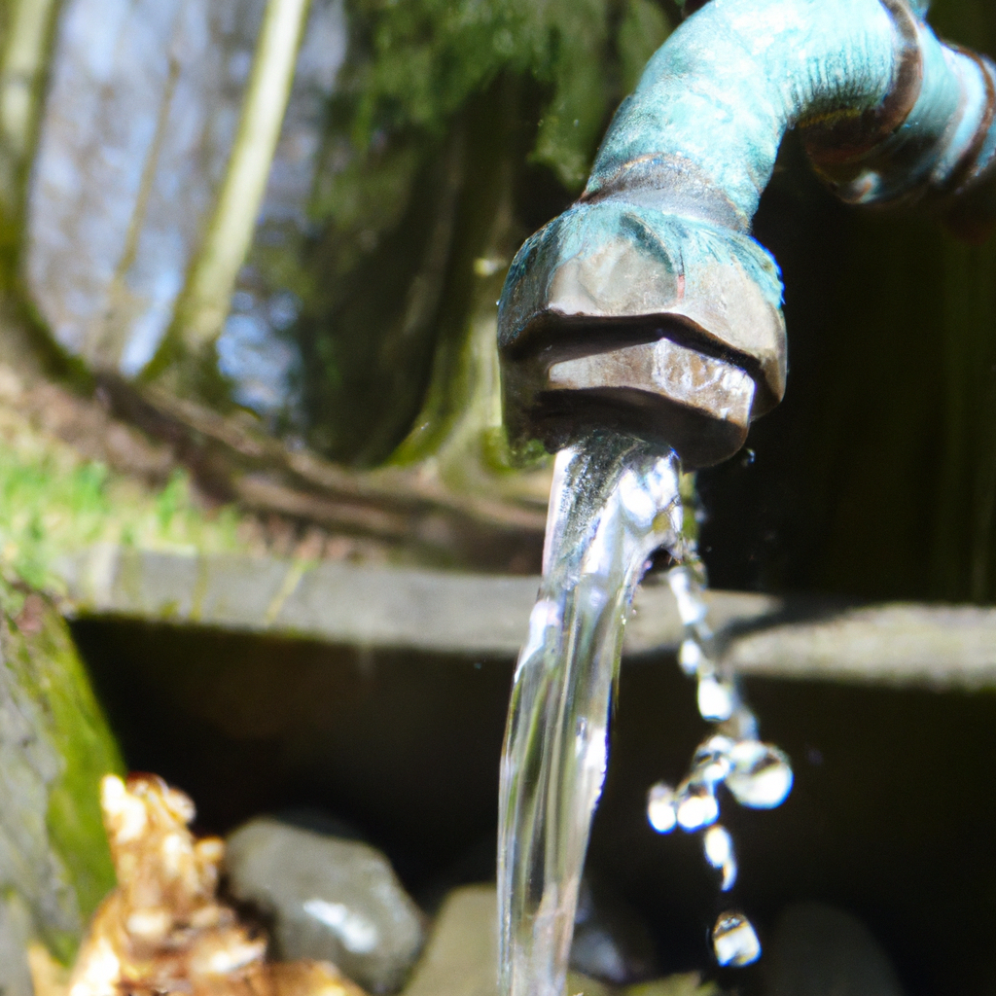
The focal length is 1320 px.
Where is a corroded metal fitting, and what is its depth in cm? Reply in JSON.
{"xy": [640, 332], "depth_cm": 14.6}
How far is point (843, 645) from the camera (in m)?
0.21
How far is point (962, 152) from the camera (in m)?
0.19
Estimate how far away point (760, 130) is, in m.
0.16
